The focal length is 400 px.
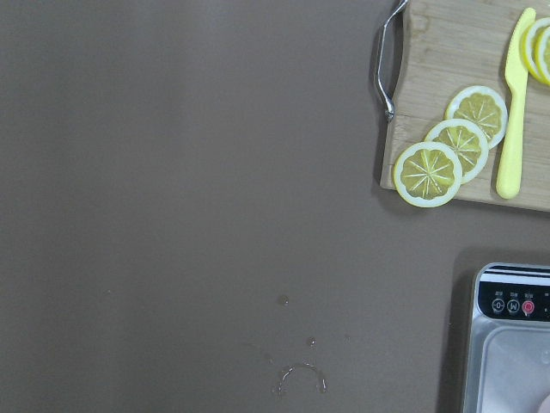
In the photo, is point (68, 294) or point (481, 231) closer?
point (68, 294)

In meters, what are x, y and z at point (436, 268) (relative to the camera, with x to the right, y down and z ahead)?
(0.150, 0.056, 0.373)

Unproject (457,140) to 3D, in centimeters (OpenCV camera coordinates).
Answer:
(15.8, -5.9, 34.7)

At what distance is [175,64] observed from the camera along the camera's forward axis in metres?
0.347

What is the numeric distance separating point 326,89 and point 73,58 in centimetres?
21.9

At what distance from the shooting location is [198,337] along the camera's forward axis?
0.354 m

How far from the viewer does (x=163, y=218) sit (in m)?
0.349

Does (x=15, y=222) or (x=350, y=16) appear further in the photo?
(x=350, y=16)

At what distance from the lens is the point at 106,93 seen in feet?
1.124

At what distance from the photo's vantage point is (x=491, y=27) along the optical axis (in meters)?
0.356

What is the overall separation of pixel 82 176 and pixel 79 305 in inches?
4.37

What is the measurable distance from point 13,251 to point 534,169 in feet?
1.523

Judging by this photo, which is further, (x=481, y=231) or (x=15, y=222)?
(x=481, y=231)

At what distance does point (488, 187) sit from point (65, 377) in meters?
0.407

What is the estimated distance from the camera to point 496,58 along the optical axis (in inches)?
14.06

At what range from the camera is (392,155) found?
0.350 metres

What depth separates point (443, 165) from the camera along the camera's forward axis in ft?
1.134

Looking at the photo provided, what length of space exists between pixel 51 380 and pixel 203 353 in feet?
0.430

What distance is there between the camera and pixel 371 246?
0.367 metres

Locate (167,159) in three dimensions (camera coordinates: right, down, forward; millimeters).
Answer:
(-94, -43, 349)

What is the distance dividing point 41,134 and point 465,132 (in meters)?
0.363
